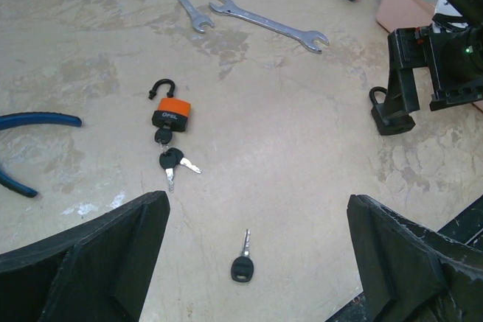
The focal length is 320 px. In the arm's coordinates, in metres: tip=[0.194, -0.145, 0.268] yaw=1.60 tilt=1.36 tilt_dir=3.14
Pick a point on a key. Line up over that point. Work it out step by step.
Key: at (242, 270)
Spot straight below the gripper: (233, 275)
Gap right in the picture ~ 0.010 m
Gap up in the picture ~ 0.006 m
Picture right, in the arm's axes = (cos(yaw), sin(yaw)) = (cos(1.60), sin(1.60)) = (-0.029, 1.000)
Picture up, in the arm's axes = (-sin(yaw), cos(yaw)) = (-1.000, -0.029)
Move = gap right * picture right + gap up * picture up = 0.010 * (-0.029, 1.000) + 0.006 * (-1.000, -0.029) = (-0.006, 0.010) m
Goal = tip + move = (0.194, -0.145) + (-0.006, 0.010) = (0.188, -0.135) m
Length of the move = sqrt((-0.006)**2 + 0.010**2) = 0.012 m
Lined up already (within 0.02 m)? 0.012 < 0.02, so yes
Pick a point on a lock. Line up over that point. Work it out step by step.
Lock: at (170, 116)
Spot straight below the gripper: (233, 275)
Gap right in the picture ~ -0.097 m
Gap up in the picture ~ 0.197 m
Picture right, in the arm's axes = (cos(yaw), sin(yaw)) = (cos(1.60), sin(1.60)) = (-0.029, 1.000)
Picture up, in the arm's axes = (-sin(yaw), cos(yaw)) = (-1.000, -0.029)
Move = gap right * picture right + gap up * picture up = -0.097 * (-0.029, 1.000) + 0.197 * (-1.000, -0.029) = (-0.194, -0.103) m
Goal = tip + move = (0.194, -0.145) + (-0.194, -0.103) = (0.000, -0.248) m
Length of the move = sqrt((-0.194)**2 + (-0.103)**2) = 0.220 m
Lined up already (within 0.02 m)? 0.220 >= 0.02, so no
